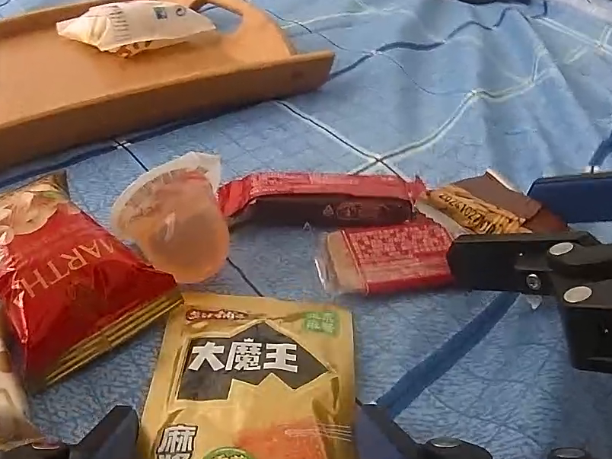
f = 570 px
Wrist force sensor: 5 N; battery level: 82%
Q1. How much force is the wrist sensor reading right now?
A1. The wrist force sensor is reading 5 N.

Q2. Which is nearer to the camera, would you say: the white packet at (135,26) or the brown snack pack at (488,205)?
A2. It's the brown snack pack.

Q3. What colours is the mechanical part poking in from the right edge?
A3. Black and dark blue

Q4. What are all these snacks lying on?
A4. Most of them are lying on a blue patterned cloth with lines running across it.

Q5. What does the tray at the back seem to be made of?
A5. The tray looks like it is made of wood.

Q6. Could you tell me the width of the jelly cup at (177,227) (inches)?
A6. Just about 1.7 inches.

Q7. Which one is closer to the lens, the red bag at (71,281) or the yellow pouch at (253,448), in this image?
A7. That would be the yellow pouch.

